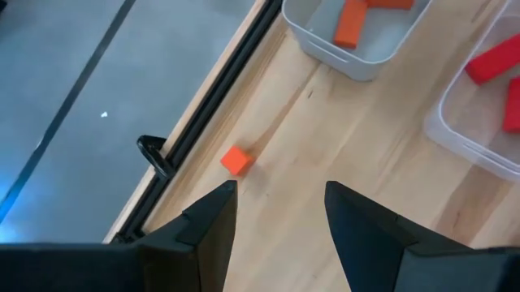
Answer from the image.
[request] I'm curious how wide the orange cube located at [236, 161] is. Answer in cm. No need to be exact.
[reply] 4 cm wide.
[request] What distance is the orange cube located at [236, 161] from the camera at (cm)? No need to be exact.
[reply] The camera is 36 cm from the orange cube located at [236, 161].
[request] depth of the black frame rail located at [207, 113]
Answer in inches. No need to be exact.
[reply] It's roughly 15 in from the lens.
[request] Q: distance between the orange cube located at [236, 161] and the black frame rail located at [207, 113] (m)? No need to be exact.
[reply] Somewhere around 0.09 m.
